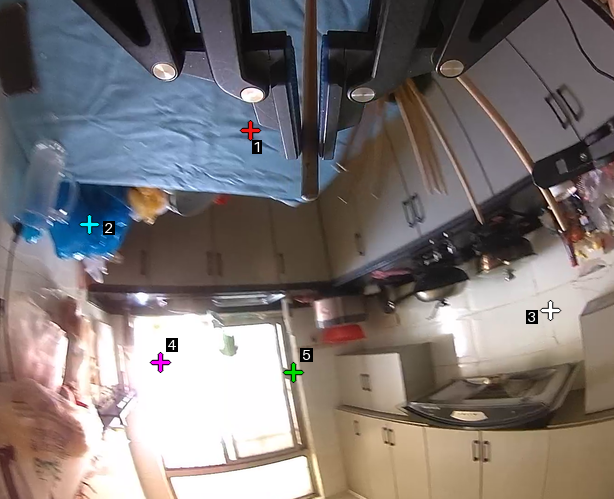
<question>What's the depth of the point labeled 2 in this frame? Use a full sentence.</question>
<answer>The camera depth at the point labeled 2 is 0.62 metres.</answer>
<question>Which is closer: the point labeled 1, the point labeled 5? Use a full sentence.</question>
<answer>Between the point labeled 1 and the point labeled 5, the one closer to the camera is the point labeled 1.</answer>
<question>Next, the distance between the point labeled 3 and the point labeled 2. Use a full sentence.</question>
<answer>The vector from the point labeled 3 to the point labeled 2 has a length of 1.86 metres.</answer>
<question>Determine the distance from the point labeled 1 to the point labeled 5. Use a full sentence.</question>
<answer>The Euclidean distance from the point labeled 1 to the point labeled 5 measures 2.03 metres.</answer>
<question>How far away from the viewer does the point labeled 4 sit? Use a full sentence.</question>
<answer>From where the picture was taken, the point labeled 4 is about 1.71 metres away.</answer>
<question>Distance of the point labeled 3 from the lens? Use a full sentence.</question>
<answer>The range from the camera to the point labeled 3 is 1.00 metres.</answer>
